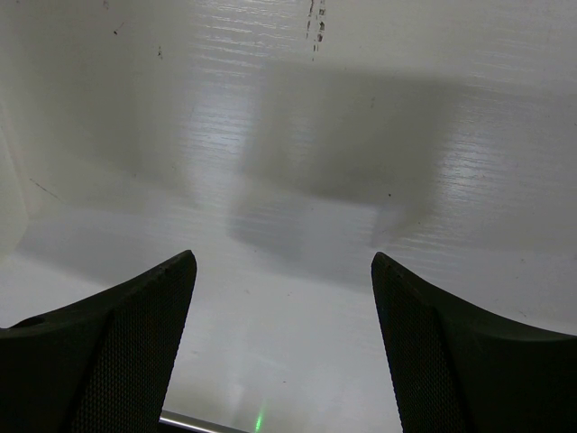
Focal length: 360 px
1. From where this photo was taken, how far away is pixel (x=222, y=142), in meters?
Around 0.141 m
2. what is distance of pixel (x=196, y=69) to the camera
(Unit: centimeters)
Around 12.5 cm
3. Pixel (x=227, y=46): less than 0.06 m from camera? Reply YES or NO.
NO
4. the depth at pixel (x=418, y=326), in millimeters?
Around 91 mm
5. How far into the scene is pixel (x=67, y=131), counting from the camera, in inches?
Around 6.0 in
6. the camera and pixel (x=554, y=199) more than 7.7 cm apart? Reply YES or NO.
YES
